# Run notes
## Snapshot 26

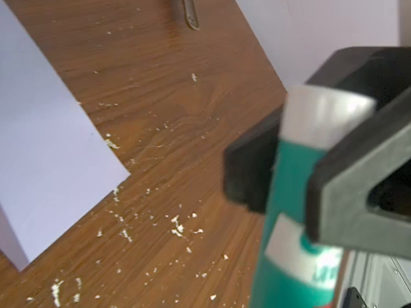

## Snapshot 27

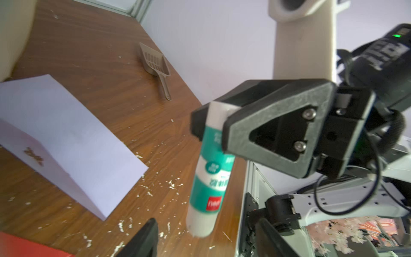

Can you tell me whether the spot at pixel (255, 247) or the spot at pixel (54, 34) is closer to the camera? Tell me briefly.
The spot at pixel (54, 34), it seems.
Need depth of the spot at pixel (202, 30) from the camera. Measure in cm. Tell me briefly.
Looks like 51.4 centimeters.
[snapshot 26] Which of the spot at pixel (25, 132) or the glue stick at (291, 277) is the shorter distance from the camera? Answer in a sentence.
It's the glue stick at (291, 277).
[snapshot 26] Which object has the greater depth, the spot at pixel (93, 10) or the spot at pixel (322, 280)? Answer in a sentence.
That would be the spot at pixel (93, 10).
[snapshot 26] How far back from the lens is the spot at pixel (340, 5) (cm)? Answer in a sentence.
I'd say 55.4 centimeters.
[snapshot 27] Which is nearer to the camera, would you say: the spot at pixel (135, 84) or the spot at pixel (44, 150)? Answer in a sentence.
I'd say the spot at pixel (44, 150).
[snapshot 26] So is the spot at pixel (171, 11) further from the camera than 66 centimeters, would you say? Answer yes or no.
no
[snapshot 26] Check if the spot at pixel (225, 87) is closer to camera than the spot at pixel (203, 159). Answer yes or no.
no
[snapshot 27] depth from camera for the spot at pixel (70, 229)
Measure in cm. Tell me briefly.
Maybe 18.1 centimeters.
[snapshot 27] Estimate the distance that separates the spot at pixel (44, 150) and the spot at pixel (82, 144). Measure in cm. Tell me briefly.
Around 4.1 centimeters, point to point.
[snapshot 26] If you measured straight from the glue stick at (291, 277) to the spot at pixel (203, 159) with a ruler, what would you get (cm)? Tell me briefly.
30.9 centimeters or so.
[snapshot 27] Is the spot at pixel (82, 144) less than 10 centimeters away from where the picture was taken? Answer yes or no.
no
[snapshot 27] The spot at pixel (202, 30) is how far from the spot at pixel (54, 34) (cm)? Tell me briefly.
~40.5 centimeters
